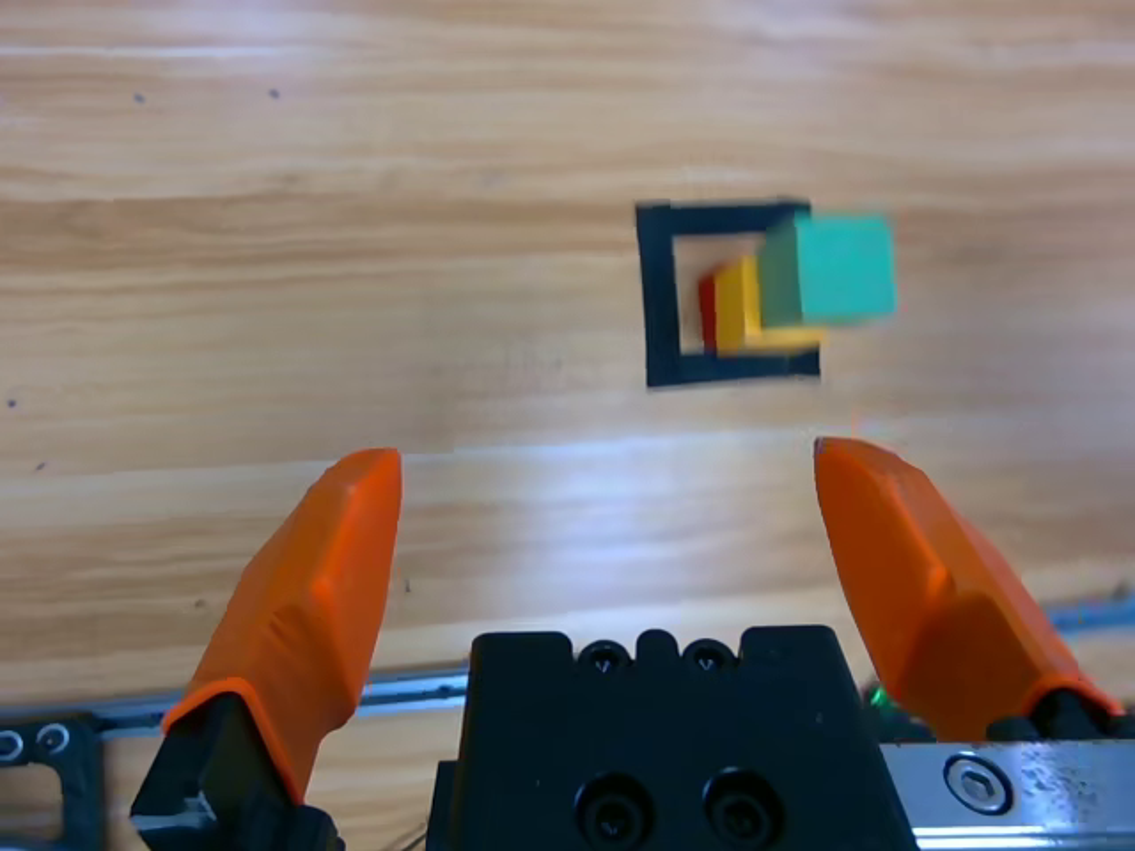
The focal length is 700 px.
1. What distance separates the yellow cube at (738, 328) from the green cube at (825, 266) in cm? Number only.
6.3
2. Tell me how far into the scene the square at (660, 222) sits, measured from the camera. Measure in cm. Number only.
38.6
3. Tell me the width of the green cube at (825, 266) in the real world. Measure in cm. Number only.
5.4
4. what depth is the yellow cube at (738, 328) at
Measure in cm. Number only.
33.4
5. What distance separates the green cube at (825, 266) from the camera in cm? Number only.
27.7
